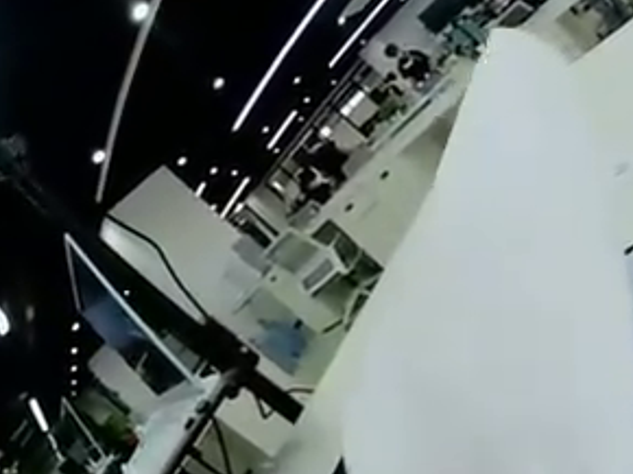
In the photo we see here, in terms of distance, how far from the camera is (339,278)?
343.1 cm

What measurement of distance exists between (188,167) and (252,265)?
2.388m

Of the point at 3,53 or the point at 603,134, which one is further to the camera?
the point at 3,53

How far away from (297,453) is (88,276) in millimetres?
337

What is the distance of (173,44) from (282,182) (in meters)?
2.379

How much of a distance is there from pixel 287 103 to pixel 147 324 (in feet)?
18.947

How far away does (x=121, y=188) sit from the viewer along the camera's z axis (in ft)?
16.466

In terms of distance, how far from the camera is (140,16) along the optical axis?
9.096 ft

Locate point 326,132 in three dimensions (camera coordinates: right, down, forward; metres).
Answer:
(0.115, -1.345, 5.817)

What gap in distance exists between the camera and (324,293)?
355.5cm

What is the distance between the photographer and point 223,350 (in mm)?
644

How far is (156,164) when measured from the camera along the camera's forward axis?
17.309 ft

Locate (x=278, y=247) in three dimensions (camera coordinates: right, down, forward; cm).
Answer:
(-28.7, 8.0, 348.0)

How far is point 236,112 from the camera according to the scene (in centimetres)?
566.9

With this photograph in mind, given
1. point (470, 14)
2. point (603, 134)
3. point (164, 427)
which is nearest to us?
point (603, 134)

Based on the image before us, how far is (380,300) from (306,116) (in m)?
5.506

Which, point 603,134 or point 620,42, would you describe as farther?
point 620,42

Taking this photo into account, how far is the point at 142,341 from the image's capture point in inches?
21.09

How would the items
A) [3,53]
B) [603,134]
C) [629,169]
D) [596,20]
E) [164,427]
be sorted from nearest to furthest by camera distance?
[629,169], [603,134], [164,427], [3,53], [596,20]

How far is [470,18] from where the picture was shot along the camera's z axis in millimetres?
4688

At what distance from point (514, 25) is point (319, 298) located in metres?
2.610

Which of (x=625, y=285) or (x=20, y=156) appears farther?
(x=20, y=156)

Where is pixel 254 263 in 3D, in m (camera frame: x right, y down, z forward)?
(-0.527, 0.216, 3.896)
